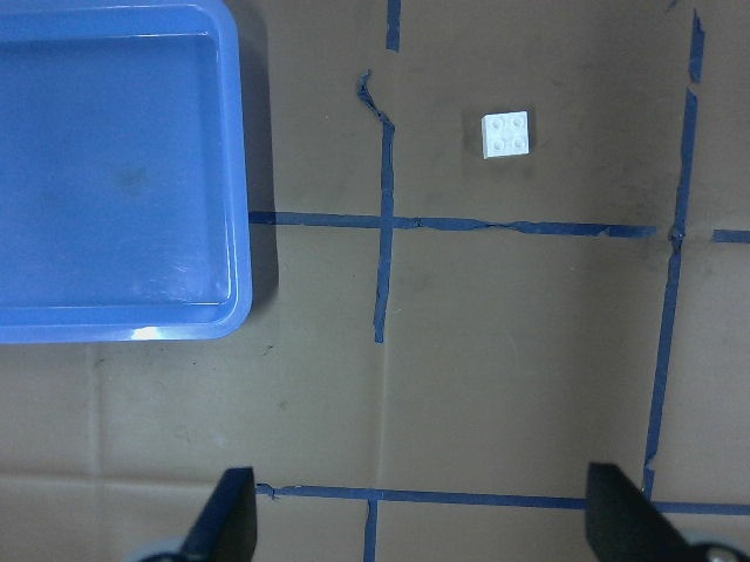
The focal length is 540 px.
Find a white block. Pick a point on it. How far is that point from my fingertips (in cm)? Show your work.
Where the fingertips would meet: at (418, 480), depth ≈ 16.0 cm
White block: at (504, 129), depth ≈ 41.1 cm
Ahead = object depth - fingertip depth = 41.1 - 16.0 = 25.1 cm
Right of the fingertips ≈ 8.2 cm
Down from the fingertips ≈ -17.2 cm
Total distance = sqrt(ahead^2 + right^2 + down^2) = sqrt(25.1^2 + 8.2^2 + (-17.2)^2) = 31.5 cm
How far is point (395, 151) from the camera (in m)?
0.434
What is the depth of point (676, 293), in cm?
44.5
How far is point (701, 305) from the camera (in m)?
0.446
